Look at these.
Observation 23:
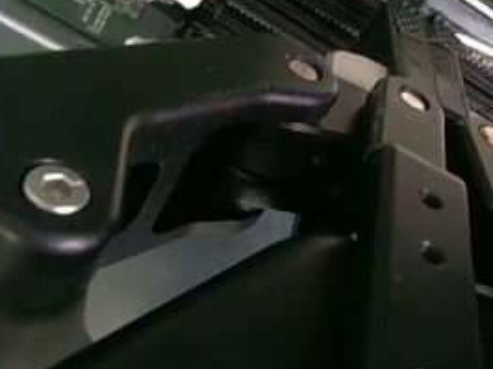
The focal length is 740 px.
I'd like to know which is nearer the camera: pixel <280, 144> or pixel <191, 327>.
pixel <191, 327>

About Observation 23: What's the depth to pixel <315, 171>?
4.4 in

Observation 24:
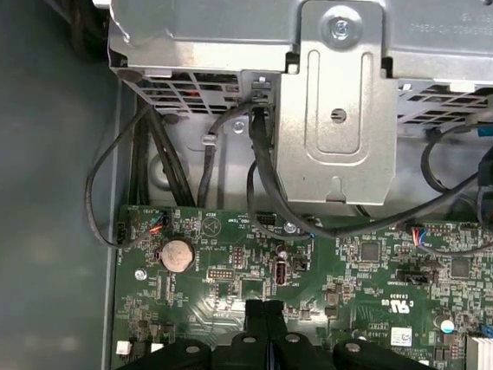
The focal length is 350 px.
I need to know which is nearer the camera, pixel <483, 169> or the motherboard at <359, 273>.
pixel <483, 169>

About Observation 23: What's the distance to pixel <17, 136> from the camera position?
3.1 in

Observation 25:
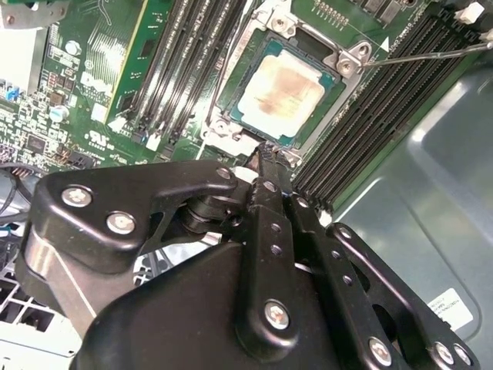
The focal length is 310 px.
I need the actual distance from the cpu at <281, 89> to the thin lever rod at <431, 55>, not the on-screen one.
3.5 in

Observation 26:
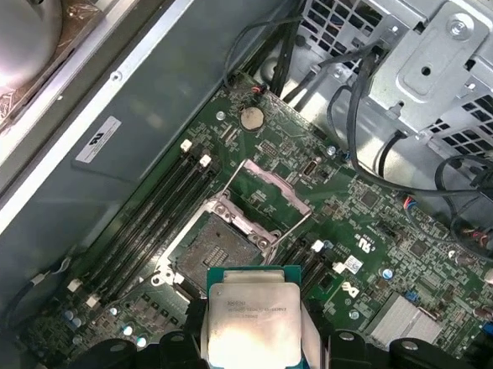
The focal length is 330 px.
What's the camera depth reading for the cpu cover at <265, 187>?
11.4 in

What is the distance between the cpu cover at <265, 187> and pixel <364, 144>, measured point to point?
4.0 in

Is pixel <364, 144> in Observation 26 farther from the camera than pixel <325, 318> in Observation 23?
yes

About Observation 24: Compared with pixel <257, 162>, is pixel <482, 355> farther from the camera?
yes

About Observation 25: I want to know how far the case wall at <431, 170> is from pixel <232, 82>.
5.2 in

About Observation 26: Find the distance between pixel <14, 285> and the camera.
8.5 in

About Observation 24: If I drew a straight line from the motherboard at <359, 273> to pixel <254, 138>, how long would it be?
4.8 in

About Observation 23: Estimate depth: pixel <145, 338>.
2.7 in

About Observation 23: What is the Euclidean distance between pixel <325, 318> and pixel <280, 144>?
1.4 in

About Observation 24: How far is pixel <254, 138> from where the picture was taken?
6.2 in

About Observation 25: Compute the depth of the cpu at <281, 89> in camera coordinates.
7.2 in

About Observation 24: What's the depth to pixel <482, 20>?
5.6 in

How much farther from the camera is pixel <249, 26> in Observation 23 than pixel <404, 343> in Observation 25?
3.0 in

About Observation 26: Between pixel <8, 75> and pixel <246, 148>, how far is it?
8.8 in

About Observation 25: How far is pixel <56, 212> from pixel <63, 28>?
6.2 in

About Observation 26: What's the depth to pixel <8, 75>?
11.4 in

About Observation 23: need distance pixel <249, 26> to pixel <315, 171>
2.5 in

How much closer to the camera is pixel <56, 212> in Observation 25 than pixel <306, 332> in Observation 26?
3.2 in

